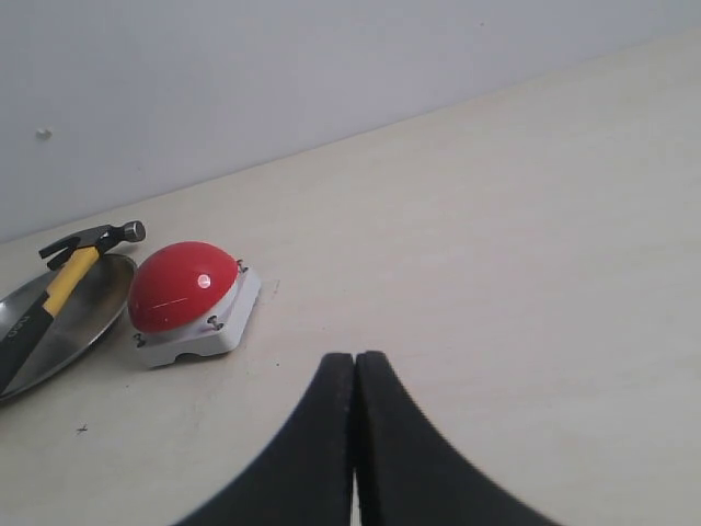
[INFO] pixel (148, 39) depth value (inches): 24.8
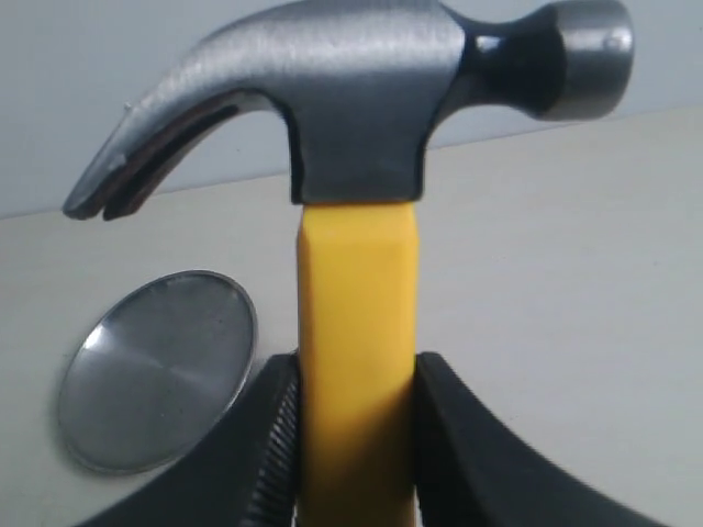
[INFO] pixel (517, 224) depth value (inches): 19.7
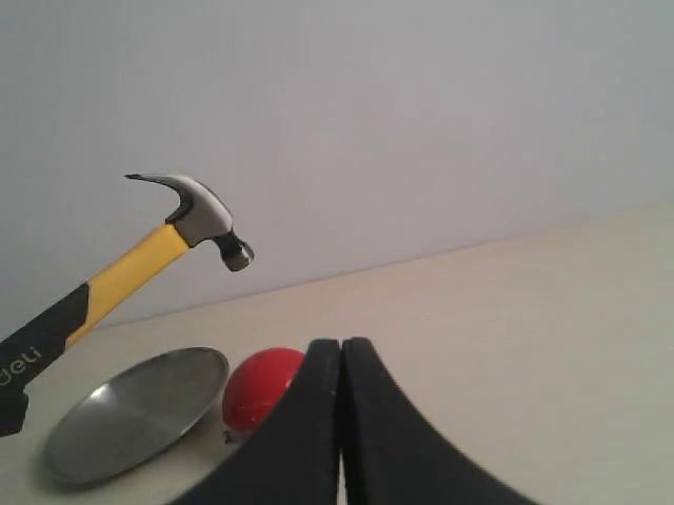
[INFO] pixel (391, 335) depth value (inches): 22.4
